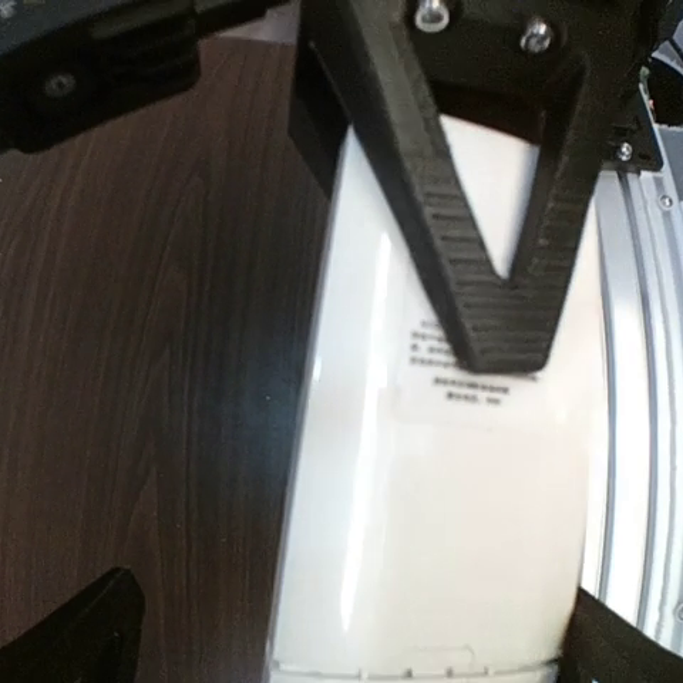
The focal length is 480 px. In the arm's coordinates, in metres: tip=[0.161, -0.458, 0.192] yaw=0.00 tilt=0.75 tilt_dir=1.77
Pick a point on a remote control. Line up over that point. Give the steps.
Remote control: at (433, 527)
Spot straight below the gripper: (335, 604)
Offset right in the image ≈ 0.020 m
Offset up in the image ≈ 0.018 m
Image right, in the arm's axes = (cos(yaw), sin(yaw)) = (cos(0.00), sin(0.00)) = (1.000, 0.000)
Image up, in the arm's axes = (-sin(yaw), cos(yaw)) = (0.000, 1.000)
Move = offset right × image right + offset up × image up = 0.020 × (1.000, 0.000) + 0.018 × (0.000, 1.000) = (0.020, 0.018) m
Target = tip + move = (0.161, -0.458) + (0.020, 0.018) = (0.181, -0.440) m
Length of the move = √(0.020² + 0.018²) = 0.027 m
Already lined up (within 0.02 m)? 0.027 ≥ 0.02, so no
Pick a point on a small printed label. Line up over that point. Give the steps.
Small printed label: at (463, 373)
Spot straight below the gripper: (335, 604)
Offset right in the image ≈ 0.026 m
Offset up in the image ≈ 0.042 m
Image right, in the arm's axes = (cos(yaw), sin(yaw)) = (cos(0.00), sin(0.00)) = (1.000, 0.000)
Image up, in the arm's axes = (-sin(yaw), cos(yaw)) = (0.000, 1.000)
Move = offset right × image right + offset up × image up = 0.026 × (1.000, 0.000) + 0.042 × (0.000, 1.000) = (0.026, 0.042) m
Target = tip + move = (0.161, -0.458) + (0.026, 0.042) = (0.187, -0.416) m
Length of the move = √(0.026² + 0.042²) = 0.049 m
Already lined up (within 0.02 m)? 0.049 ≥ 0.02, so no
